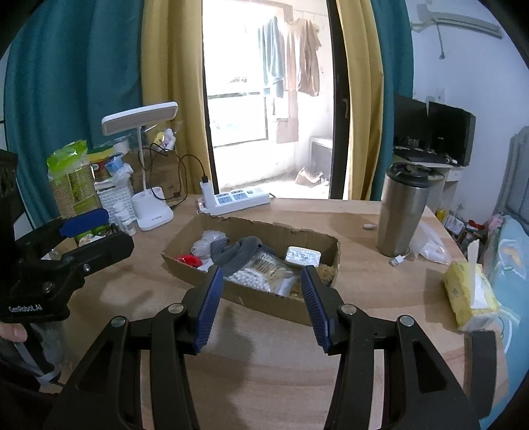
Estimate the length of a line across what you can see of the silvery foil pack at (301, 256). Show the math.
Physical size ≈ 4.8 cm
Opposite edges: (285, 253), (319, 260)
Size in the image = sqrt((319 - 285)^2 + (260 - 253)^2) = 35 px
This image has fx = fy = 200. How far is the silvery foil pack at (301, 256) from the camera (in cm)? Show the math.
Depth = focal length * physical size / size in the image = 200 * 4.8 / 35 = 27.4 cm
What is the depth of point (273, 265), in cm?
28.7
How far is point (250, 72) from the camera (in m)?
1.599
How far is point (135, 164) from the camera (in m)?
0.489
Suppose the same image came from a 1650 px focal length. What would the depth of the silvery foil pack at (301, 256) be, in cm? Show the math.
Depth = focal length * physical size / size in the image = 1650 * 4.8 / 35 = 226.3 cm
